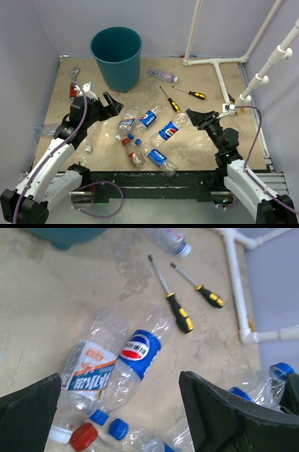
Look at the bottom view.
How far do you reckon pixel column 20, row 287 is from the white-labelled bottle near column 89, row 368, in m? 0.16 metres
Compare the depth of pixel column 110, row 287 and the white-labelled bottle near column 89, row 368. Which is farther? pixel column 110, row 287
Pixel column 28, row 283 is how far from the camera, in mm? 289 millimetres
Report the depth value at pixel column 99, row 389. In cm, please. 27 centimetres
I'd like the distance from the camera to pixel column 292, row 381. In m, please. 0.33 metres
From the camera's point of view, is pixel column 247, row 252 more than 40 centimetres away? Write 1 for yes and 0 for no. 1
